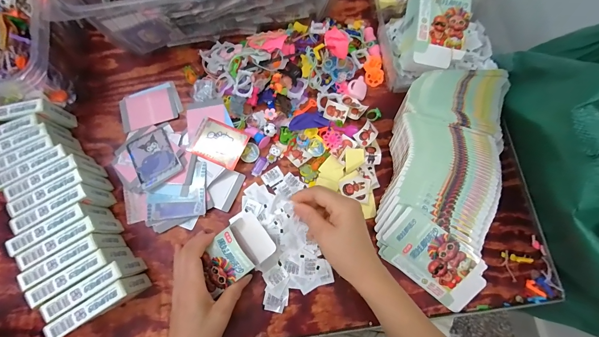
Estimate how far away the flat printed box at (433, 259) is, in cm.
39.2
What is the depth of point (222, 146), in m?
0.428
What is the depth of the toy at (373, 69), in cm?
49.0
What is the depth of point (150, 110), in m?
0.465
